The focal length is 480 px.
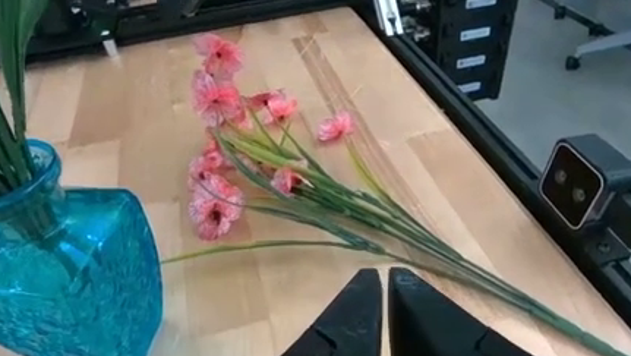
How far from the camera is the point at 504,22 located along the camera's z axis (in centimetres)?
68.0

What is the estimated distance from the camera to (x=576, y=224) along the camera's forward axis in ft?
0.941

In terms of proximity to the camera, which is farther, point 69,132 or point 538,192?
point 69,132

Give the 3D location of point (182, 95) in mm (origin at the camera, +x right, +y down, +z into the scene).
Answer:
(-134, -82, 485)

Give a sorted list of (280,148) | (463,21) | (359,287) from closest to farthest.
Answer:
(359,287) < (280,148) < (463,21)

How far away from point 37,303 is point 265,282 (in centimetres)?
13.6

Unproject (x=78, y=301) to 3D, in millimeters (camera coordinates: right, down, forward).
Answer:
(-99, 52, 197)

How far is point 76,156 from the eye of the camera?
420 millimetres

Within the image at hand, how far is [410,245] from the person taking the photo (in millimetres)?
310

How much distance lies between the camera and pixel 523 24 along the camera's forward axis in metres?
2.465

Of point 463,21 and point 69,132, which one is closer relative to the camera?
point 69,132

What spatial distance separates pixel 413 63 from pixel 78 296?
39.8 cm

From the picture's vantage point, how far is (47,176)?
18.5cm

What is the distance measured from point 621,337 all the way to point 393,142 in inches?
8.45

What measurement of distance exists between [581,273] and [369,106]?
0.762 ft

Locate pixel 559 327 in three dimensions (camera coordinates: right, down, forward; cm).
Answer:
(13.5, 8.2, 25.2)

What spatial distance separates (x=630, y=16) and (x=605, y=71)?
56.0 centimetres

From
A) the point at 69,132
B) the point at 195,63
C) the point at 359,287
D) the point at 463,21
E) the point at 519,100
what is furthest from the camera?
the point at 519,100

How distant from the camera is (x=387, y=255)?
0.304 metres

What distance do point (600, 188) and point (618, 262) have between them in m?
0.054

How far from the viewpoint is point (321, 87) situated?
0.478m

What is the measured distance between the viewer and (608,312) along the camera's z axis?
0.855 feet
